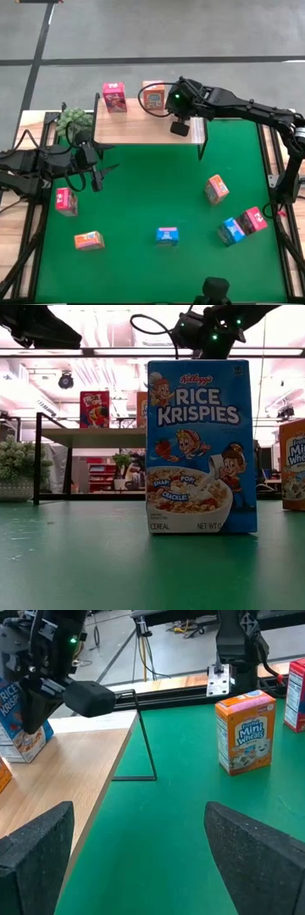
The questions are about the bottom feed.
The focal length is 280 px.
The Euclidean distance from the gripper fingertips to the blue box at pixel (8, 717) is 0.303 metres.
